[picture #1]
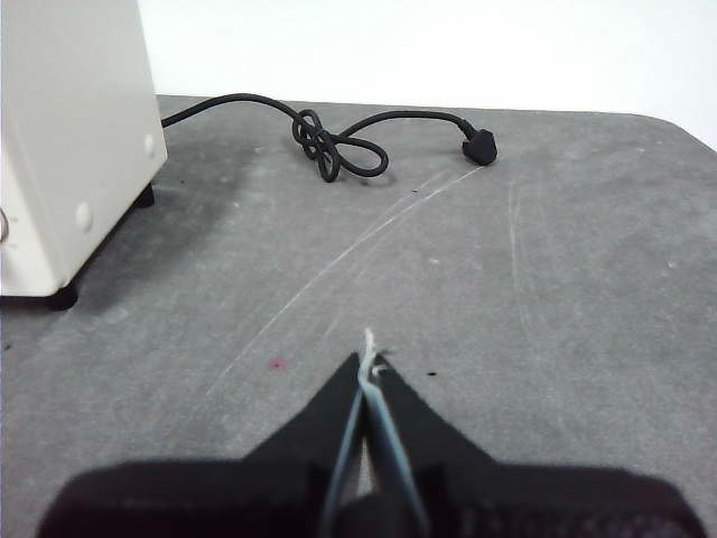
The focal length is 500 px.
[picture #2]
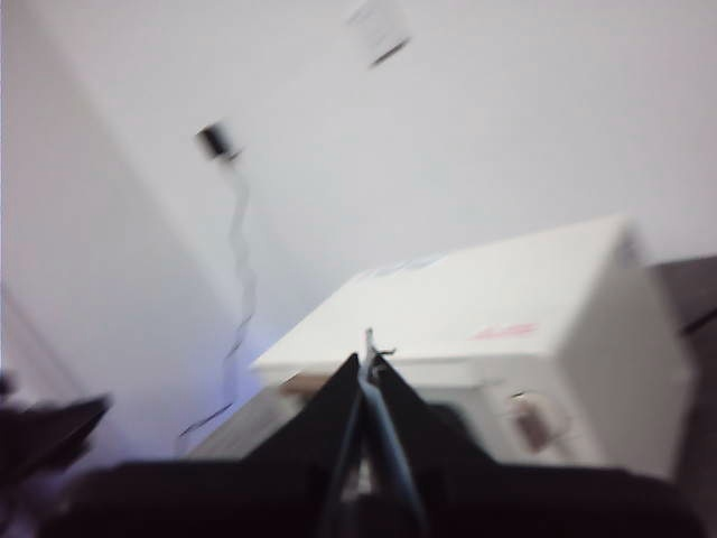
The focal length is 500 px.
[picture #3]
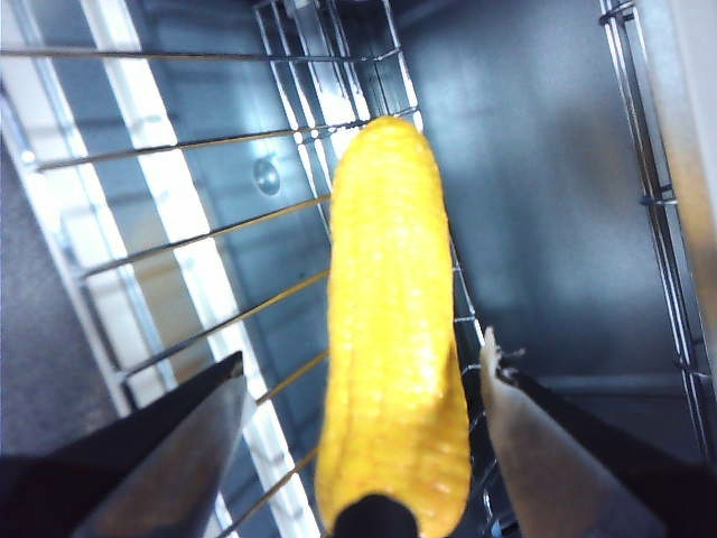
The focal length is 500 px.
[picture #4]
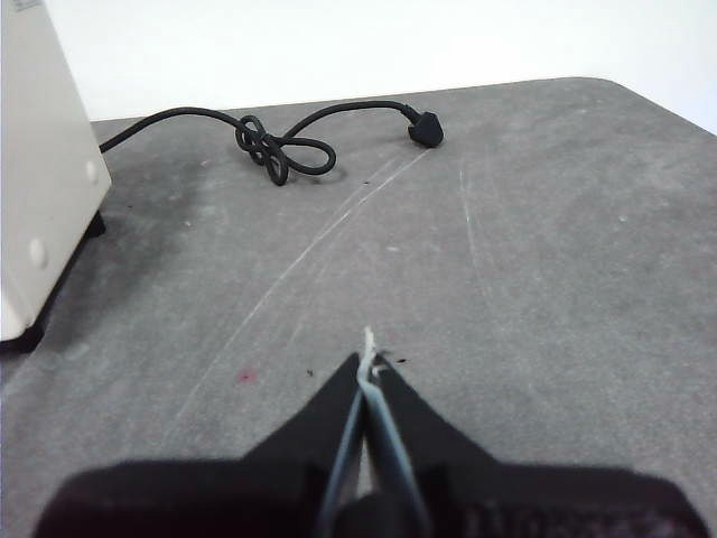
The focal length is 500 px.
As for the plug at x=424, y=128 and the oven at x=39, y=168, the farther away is the plug.
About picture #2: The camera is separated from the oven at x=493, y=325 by 36.7 centimeters.
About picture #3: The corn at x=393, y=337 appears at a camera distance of 13.8 centimeters.
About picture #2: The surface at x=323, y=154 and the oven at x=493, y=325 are 64.0 centimeters apart.
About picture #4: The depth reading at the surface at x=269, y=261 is 37.6 centimeters.
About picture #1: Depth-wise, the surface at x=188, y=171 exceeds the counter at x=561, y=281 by 12.8 centimeters.
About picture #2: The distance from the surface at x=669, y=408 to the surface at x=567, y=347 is 16.2 centimeters.
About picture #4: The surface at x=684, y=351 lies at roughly 27.9 centimeters from the camera.
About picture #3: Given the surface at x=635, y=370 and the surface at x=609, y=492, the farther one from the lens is the surface at x=635, y=370.
